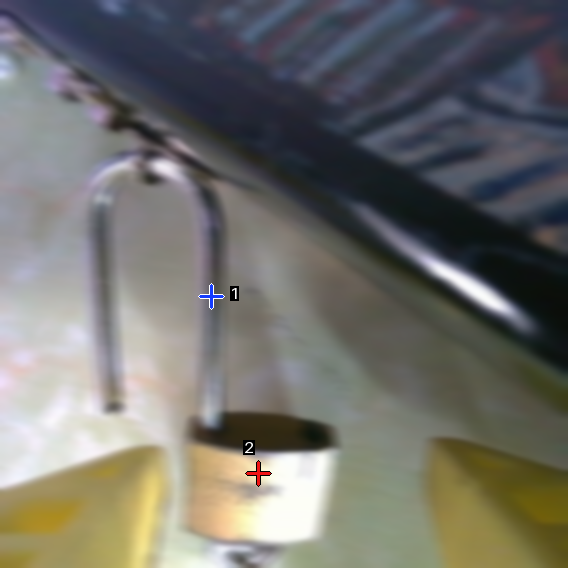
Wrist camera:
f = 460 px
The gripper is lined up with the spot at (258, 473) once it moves 0.008 m to the left and 0.001 m down.
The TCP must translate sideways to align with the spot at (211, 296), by 0.016 m to the left.
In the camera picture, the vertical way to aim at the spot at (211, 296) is up.
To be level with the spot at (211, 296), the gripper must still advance 0.008 m.
